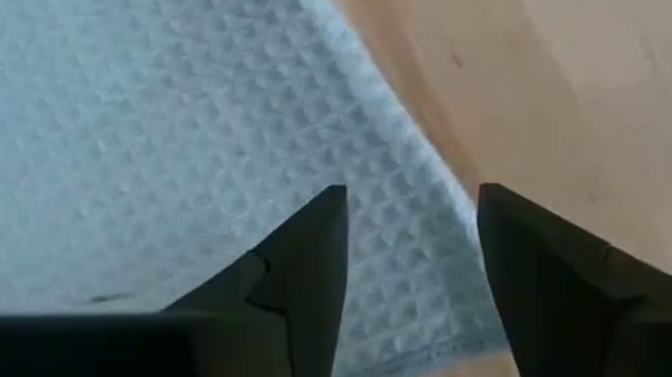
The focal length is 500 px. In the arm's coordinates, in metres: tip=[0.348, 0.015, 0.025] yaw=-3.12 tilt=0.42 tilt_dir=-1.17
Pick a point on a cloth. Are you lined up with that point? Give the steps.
Cloth: at (131, 92)
Going straight down, the gripper lands at: (424, 187)
Gap right in the image ≈ -0.086 m
Gap up in the image ≈ 0.027 m
Image right, in the arm's axes = (cos(yaw), sin(yaw)) = (cos(-3.12), sin(-3.12)) = (-1.000, -0.022)
Image up, in the arm's axes = (-sin(yaw), cos(yaw)) = (0.022, -1.000)
Move = gap right × image right + gap up × image up = -0.086 × (-1.000, -0.022) + 0.027 × (0.022, -1.000) = (0.087, -0.025) m
Target = tip + move = (0.348, 0.015) + (0.087, -0.025) = (0.435, -0.010) m
Distance to move = √(0.087² + (-0.025)²) = 0.091 m
Lined up (within 0.02 m)? 0.091 ≥ 0.02, so no
